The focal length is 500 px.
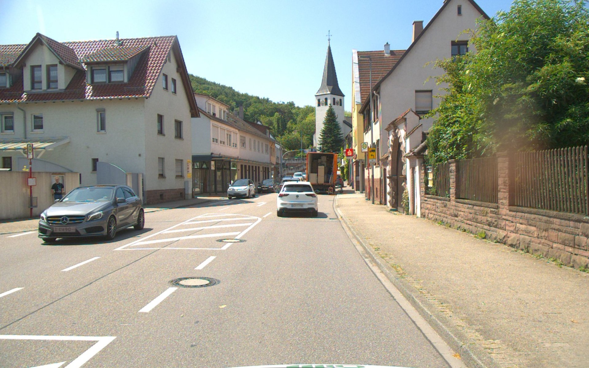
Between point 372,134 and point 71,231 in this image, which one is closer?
point 71,231

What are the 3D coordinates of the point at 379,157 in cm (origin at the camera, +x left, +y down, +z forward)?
(-461, -130, 2872)

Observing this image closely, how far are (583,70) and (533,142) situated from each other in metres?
1.67

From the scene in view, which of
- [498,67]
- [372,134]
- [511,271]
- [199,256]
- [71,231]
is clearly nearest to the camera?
[511,271]

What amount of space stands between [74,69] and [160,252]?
28.0 meters

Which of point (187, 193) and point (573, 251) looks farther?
point (187, 193)

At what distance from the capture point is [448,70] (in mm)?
15851

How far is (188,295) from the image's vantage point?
6.72 meters

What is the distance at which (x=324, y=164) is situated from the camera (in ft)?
174

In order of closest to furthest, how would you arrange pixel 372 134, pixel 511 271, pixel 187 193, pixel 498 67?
pixel 511 271
pixel 498 67
pixel 372 134
pixel 187 193

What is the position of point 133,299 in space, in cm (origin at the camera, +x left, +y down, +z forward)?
(215, 146, 642)

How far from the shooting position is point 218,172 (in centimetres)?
5378

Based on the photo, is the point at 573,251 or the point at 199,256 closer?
the point at 573,251

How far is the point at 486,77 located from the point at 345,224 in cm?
770

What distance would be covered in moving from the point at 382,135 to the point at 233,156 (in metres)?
28.6

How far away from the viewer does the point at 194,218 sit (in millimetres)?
19731

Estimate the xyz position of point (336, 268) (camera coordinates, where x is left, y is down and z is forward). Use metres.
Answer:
(-0.67, 1.49, 8.85)

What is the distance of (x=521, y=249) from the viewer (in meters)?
9.42

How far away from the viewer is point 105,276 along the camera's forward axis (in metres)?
7.80

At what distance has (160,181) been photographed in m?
35.0

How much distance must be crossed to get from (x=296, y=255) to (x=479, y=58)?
20.7ft

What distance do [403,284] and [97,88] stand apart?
1221 inches

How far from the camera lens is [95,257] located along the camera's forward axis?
10.1 metres
